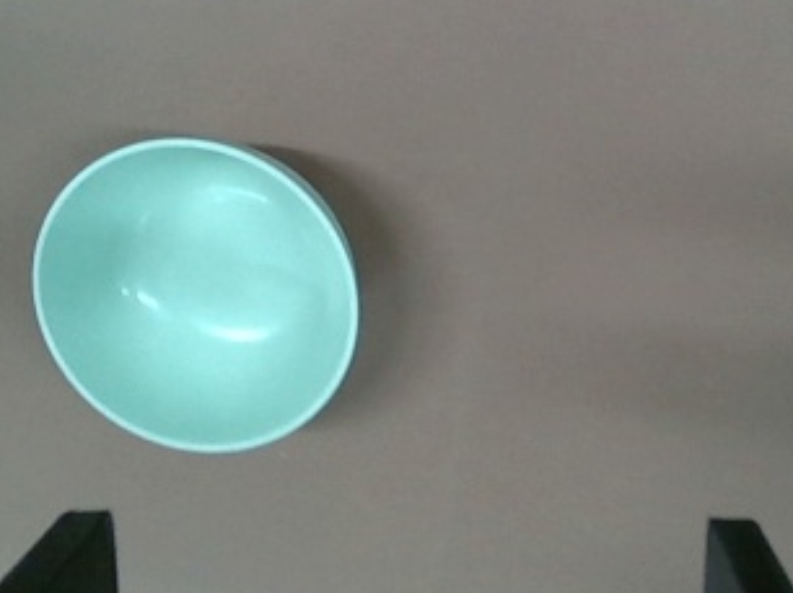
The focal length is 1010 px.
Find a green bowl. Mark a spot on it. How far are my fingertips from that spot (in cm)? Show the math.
Where the fingertips would meet: pixel (419, 540), depth ≈ 16.4 cm
Green bowl: pixel (195, 293), depth ≈ 45.7 cm
Ahead = object depth - fingertip depth = 45.7 - 16.4 = 29.3 cm
Right of the fingertips ≈ -12.1 cm
Down from the fingertips ≈ -0.6 cm
Total distance = √(ahead² + right² + down²) = √(29.3² + (-12.1)² + (-0.6)²) = 31.7 cm
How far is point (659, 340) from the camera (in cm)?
44.9
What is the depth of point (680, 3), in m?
0.412
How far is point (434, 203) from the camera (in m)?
0.442
